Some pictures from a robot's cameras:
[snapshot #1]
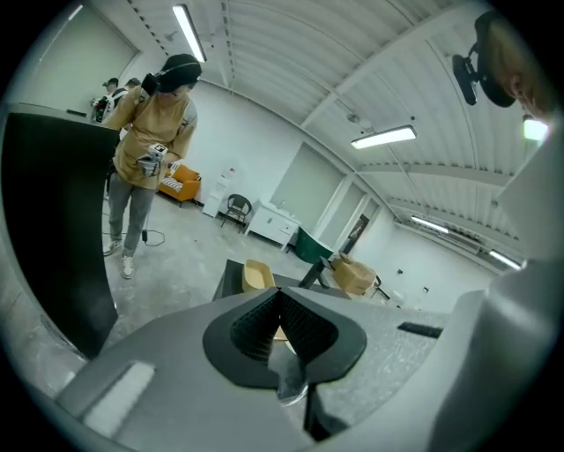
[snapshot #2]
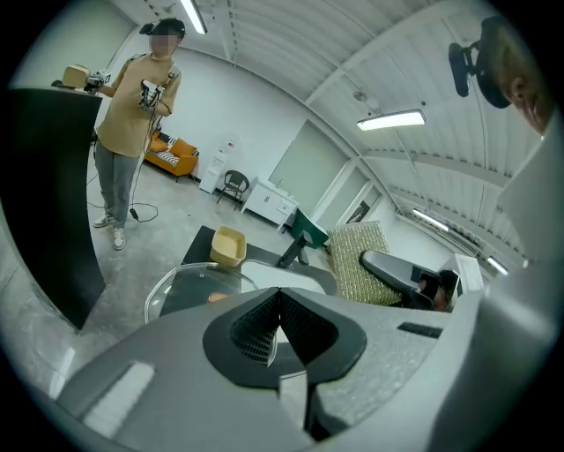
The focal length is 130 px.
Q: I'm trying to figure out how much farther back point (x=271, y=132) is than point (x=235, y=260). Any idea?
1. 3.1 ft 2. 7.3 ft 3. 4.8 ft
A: 2
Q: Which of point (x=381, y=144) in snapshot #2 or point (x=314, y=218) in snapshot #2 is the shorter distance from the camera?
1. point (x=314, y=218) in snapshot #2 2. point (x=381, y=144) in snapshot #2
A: 2
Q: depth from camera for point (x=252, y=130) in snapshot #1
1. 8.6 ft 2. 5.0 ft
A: 1
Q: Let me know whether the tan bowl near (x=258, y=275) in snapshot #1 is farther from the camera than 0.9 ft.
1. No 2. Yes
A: 2
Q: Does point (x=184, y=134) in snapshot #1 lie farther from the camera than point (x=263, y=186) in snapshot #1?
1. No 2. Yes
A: 1
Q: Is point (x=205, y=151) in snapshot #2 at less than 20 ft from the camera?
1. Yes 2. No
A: 1
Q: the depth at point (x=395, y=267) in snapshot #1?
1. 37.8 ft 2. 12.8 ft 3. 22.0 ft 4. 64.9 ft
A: 2
